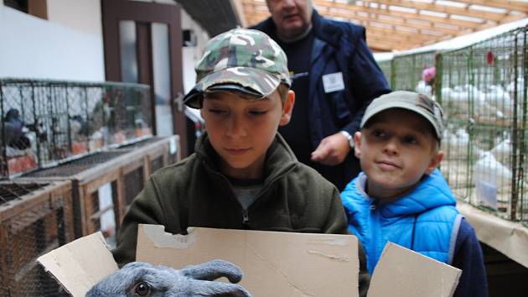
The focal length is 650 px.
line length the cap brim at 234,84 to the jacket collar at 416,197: 0.55 m.
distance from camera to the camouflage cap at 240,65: 1.20 m.
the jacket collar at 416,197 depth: 1.46 m.
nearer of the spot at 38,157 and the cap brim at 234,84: The cap brim at 234,84.
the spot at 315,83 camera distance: 1.75 m.
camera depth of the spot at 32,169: 2.00 m.
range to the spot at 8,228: 1.55 m.
